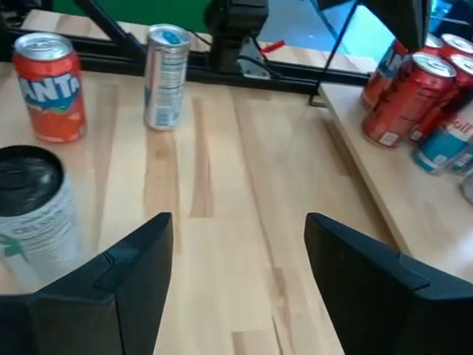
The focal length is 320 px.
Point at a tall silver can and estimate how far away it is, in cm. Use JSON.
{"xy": [167, 37], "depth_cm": 37.8}
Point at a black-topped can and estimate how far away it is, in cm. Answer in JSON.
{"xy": [16, 180], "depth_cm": 18.8}
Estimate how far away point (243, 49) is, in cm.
57.8
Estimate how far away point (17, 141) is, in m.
0.399
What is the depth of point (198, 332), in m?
0.296
